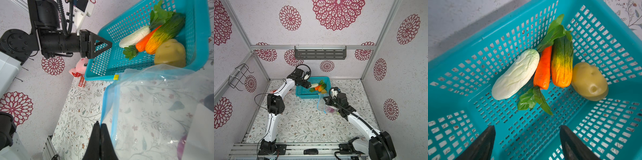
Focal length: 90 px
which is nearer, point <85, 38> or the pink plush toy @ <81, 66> point <85, 38>
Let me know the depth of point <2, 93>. 0.20 m
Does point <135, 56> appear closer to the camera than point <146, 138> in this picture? nope
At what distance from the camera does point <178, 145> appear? 0.20 m
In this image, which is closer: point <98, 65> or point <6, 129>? point <6, 129>
